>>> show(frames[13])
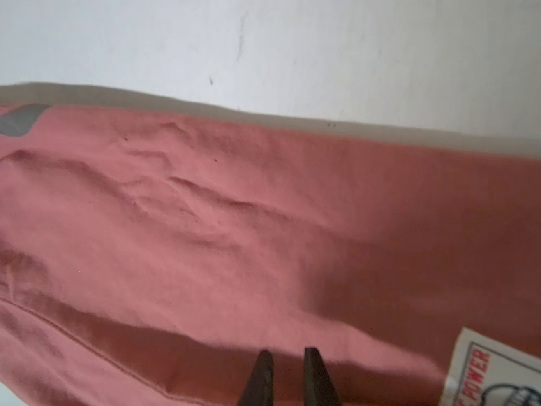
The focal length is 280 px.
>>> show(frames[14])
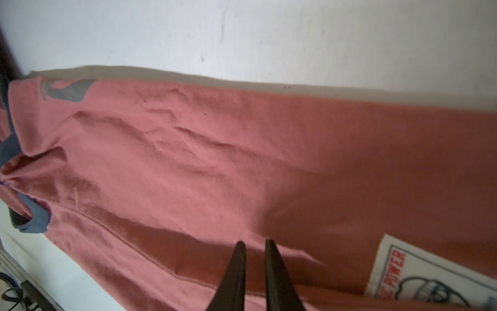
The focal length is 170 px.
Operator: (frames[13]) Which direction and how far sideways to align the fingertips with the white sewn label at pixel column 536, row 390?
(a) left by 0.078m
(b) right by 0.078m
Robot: (b)
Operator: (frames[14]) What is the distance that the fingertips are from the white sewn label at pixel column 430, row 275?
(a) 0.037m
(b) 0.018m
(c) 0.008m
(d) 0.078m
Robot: (d)
